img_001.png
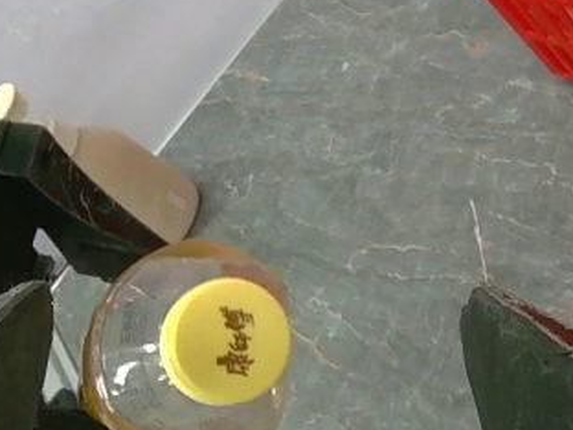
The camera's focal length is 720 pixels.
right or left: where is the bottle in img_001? Left
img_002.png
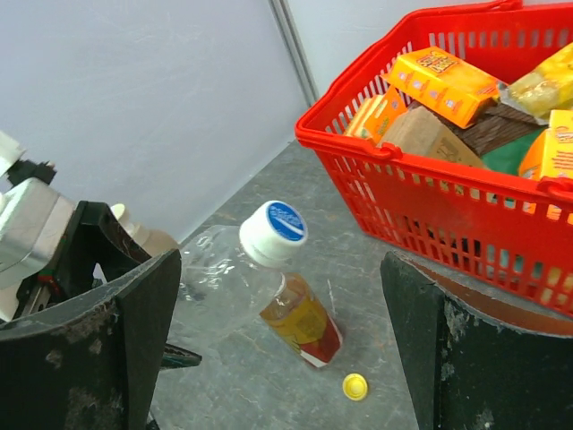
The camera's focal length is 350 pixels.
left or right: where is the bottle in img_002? Left
